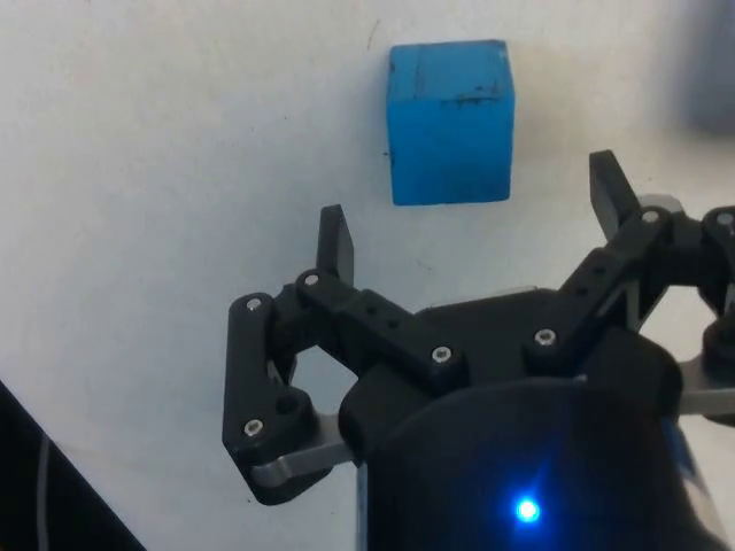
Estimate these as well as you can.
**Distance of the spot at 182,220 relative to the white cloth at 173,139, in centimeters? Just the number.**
5

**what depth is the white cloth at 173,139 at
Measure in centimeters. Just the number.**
34

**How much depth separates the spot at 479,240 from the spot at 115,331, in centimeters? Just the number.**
6

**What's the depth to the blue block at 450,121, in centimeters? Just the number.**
27

